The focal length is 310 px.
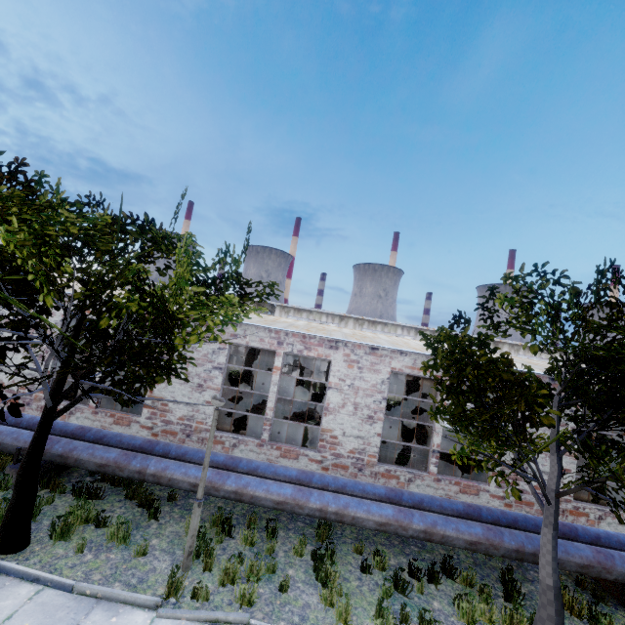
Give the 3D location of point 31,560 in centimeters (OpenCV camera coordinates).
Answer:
(-516, 455, 575)

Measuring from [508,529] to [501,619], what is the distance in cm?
173

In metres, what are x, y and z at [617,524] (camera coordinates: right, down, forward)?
(9.65, 6.72, 9.88)

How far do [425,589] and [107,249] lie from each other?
9.08 metres

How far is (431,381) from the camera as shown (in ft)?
73.8

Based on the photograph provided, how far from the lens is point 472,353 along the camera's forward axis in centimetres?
521

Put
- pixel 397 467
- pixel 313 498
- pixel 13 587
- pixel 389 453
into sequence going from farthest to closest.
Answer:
pixel 389 453 > pixel 397 467 > pixel 313 498 > pixel 13 587

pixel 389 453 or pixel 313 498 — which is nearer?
pixel 313 498

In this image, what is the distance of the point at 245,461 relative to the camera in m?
8.55

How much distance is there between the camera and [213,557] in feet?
20.3

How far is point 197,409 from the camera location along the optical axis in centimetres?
1091

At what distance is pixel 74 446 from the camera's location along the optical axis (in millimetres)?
7762

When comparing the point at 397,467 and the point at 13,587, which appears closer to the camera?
the point at 13,587

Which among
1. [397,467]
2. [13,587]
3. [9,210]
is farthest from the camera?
[397,467]

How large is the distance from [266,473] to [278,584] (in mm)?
2510

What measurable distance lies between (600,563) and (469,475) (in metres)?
7.40

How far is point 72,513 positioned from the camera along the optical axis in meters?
6.45

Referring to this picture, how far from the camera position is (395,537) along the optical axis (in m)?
8.41

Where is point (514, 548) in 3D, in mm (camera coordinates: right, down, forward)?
(4464, 5221, 6918)

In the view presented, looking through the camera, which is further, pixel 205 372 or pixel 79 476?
pixel 205 372

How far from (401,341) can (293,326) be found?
16.8ft

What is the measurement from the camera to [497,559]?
27.0ft

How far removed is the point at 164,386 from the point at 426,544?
9.41m
